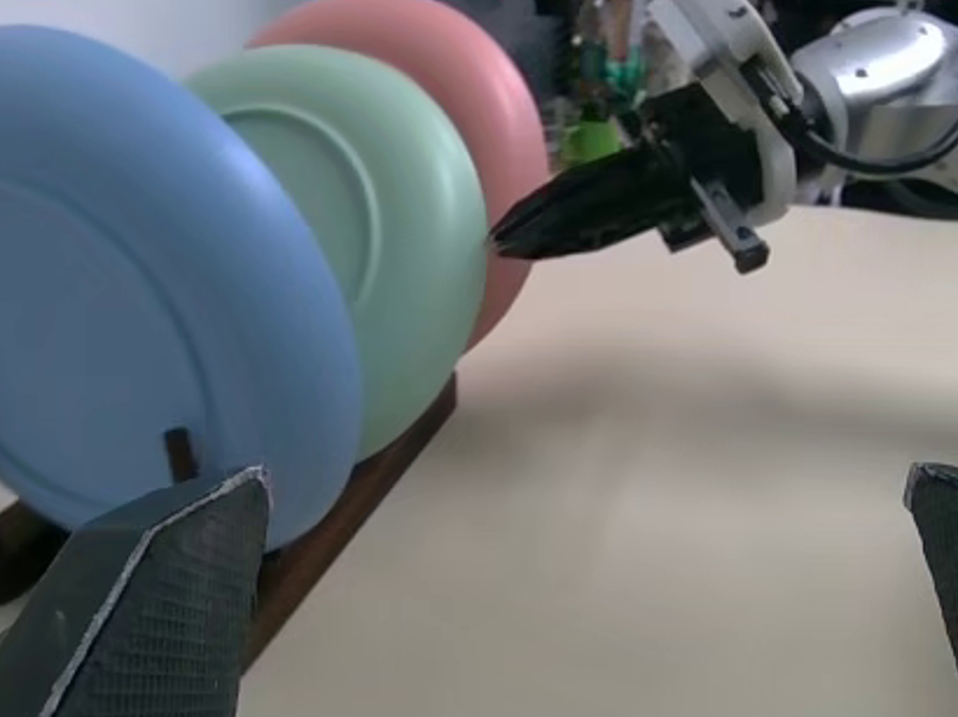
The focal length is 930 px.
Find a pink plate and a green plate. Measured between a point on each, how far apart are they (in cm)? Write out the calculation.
Pink plate: pixel (403, 29), depth ≈ 39.0 cm
Green plate: pixel (368, 155), depth ≈ 33.6 cm
Offset across the image ≈ 7.0 cm
Depth offset = 39.0 - 33.6 = 5.4 cm
Distance = √(offset across the image² + depth offset²) = √(7.0² + 5.4²) = 8.8 cm
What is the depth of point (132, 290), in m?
0.249
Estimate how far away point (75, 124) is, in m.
0.232
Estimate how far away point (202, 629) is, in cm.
8.1
